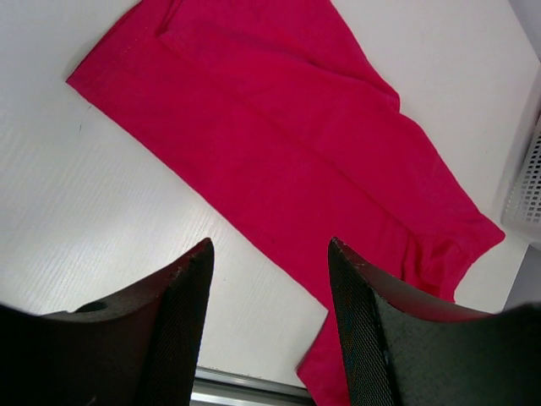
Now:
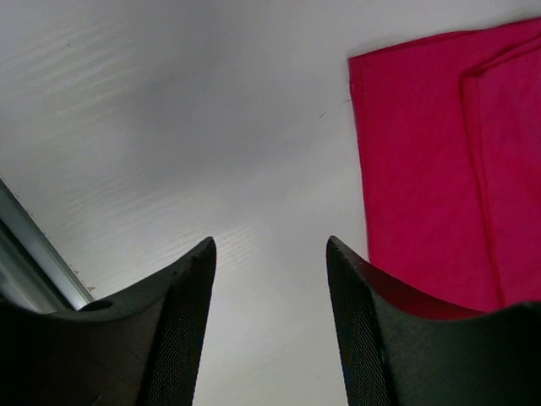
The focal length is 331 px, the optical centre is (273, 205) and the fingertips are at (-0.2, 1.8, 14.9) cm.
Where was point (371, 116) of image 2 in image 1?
[115, 104]
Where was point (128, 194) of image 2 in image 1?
out of view
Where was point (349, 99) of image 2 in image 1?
[90, 105]
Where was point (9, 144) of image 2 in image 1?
out of view
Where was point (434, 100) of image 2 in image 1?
[151, 64]
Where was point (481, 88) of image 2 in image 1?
[174, 37]
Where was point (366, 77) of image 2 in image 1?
[88, 83]
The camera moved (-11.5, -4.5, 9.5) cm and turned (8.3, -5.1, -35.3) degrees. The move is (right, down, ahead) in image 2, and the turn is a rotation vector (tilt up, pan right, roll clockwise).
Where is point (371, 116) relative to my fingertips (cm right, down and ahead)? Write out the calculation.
Match in image 1: (115, 104)
Lens distortion: small
With the camera's turn undone = (115, 104) rotated by (-8.3, 5.1, 35.3) degrees = (221, 96)
Parallax in x = 221 - 371 = -150 px
Pixels from centre = 221 - 273 = -52 px
Depth = (focal length × move right - pixels from centre × move ahead) / parallax = (331 × (-11.5) - (-52) × 9.5) / (-150) = (-3806.5 - (-494)) / (-150) = -3312.5 / (-150) = 22.1 cm
Right of the camera = (x - centre x) × depth / focal length = (371 - 273) × 22.1 / 331 = 6.5 cm
Down from the camera = (y - centre y) × depth / focal length = (116 - 205) × 22.1 / 331 = -5.9 cm
Offset = (right, down, depth) - fingertips = (6.5, -5.9, 22.1) - (-0.2, 1.8, 14.9) = (6.7, -7.7, 7.2) cm
Would closing now pinch that exact spot? no
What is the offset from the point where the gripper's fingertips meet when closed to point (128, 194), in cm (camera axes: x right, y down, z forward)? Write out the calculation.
Match in image 1: out of view, so can't triangulate
Depth by eye ≈ 19.0 cm
Right of the camera = (x - centre x) × depth / focal length = (128 - 273) × 19.0 / 331 = -8.3 cm
Down from the camera = (y - centre y) × depth / focal length = (194 - 205) × 19.0 / 331 = -0.6 cm
Offset = (right, down, depth) - fingertips = (-8.3, -0.6, 19.0) - (-0.2, 1.8, 14.9) = (-8.1, -2.4, 4.1) cm
Would closing now pinch that exact spot? no
